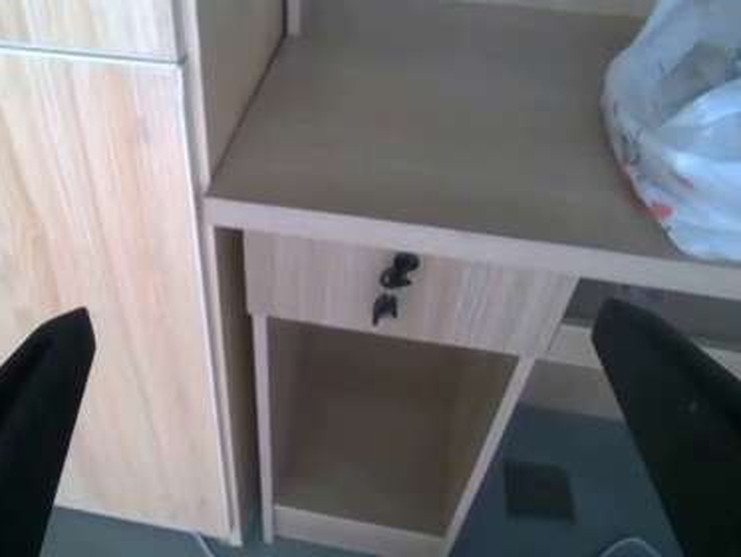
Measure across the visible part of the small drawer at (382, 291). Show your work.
Physical size ~ 28.8 cm
Edges: (248, 272), (560, 318)
Size in pixels = sqrt((560 - 248)**2 + (318 - 272)**2) = 315 px
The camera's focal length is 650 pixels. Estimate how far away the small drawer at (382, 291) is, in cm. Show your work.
Depth = focal length * physical size / size in pixels = 650 * 28.8 / 315 = 59.4 cm
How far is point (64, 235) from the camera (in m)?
0.605
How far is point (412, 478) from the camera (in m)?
1.016
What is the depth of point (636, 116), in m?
0.530
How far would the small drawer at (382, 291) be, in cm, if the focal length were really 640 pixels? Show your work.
Depth = focal length * physical size / size in pixels = 640 * 28.8 / 315 = 58.5 cm
